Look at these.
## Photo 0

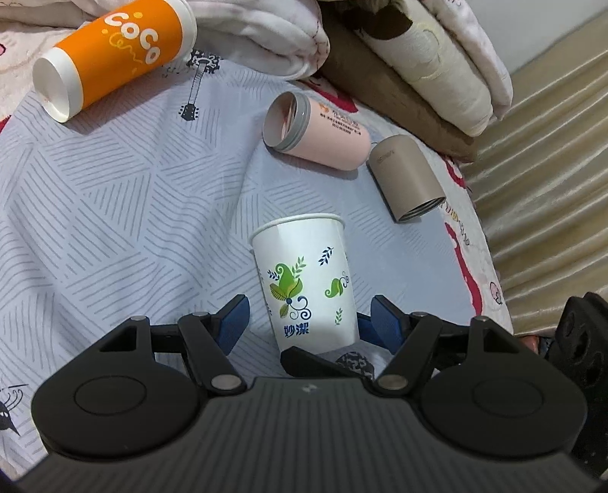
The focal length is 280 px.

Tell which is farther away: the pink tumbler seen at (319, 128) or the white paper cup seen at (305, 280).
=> The farther one is the pink tumbler.
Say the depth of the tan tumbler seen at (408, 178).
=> 33.4 cm, roughly.
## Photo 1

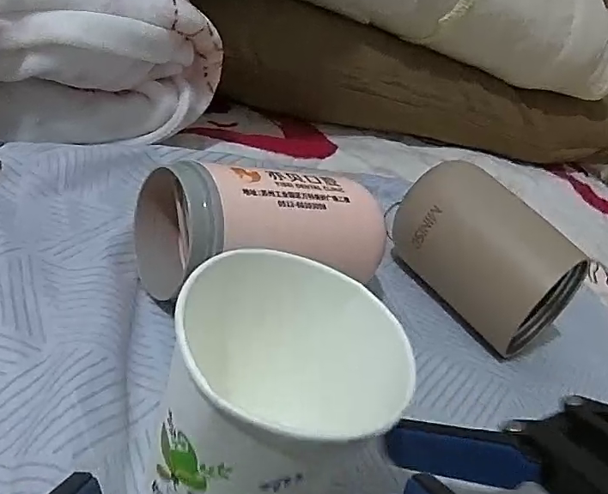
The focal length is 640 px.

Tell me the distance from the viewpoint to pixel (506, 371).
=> I'd say 34.7 cm.
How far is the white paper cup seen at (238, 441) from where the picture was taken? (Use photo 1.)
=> The depth is 14.4 cm.
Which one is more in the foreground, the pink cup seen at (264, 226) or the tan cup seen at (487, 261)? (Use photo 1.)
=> Should be the pink cup.
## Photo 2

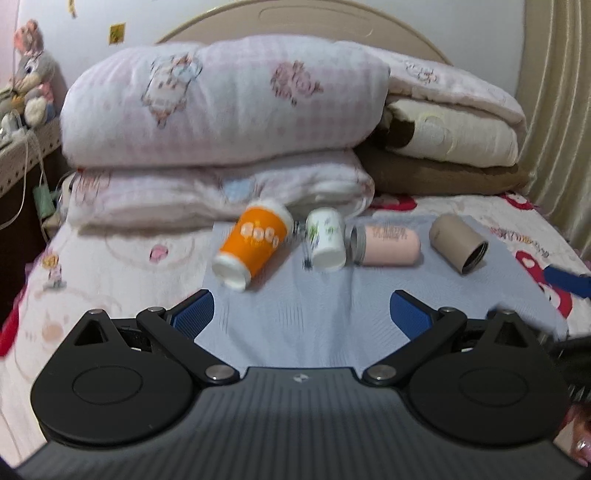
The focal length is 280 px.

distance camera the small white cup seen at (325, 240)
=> About 41.6 cm from the camera.
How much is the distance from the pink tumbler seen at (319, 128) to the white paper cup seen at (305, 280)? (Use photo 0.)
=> They're about 15.5 cm apart.
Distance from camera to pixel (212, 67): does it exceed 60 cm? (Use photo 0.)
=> No
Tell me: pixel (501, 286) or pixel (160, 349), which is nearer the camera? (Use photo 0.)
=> Pixel (160, 349) is nearer.
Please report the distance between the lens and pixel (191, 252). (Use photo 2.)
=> Looks like 47.2 cm.
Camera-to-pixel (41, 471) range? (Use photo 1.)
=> 17.8 cm or so.
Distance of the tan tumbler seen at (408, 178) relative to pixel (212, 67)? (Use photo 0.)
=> ~26.7 cm
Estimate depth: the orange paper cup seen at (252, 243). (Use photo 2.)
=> It's 39.3 cm away.
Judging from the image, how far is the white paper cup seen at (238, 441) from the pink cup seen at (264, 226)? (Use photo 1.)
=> About 13.2 cm, straight-line.
